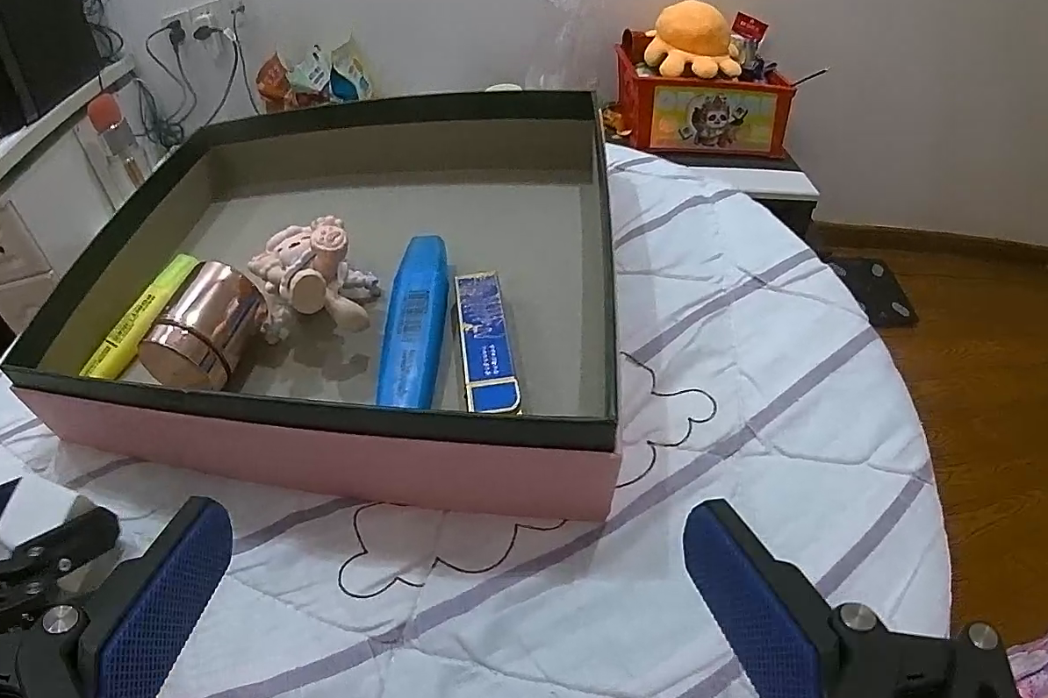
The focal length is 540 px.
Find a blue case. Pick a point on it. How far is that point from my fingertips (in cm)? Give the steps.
Where the fingertips would meet: pixel (458, 500), depth ≈ 12.9 cm
Blue case: pixel (412, 338), depth ≈ 22.8 cm
Ahead = object depth − fingertip depth = 22.8 − 12.9 = 9.9 cm
Right of the fingertips ≈ -1.8 cm
Down from the fingertips ≈ -4.2 cm
Total distance = √(ahead² + right² + down²) = √(9.9² + (-1.8)² + (-4.2)²) = 10.9 cm
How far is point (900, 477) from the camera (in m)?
0.161
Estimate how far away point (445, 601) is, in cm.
16.9
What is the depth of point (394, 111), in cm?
32.2
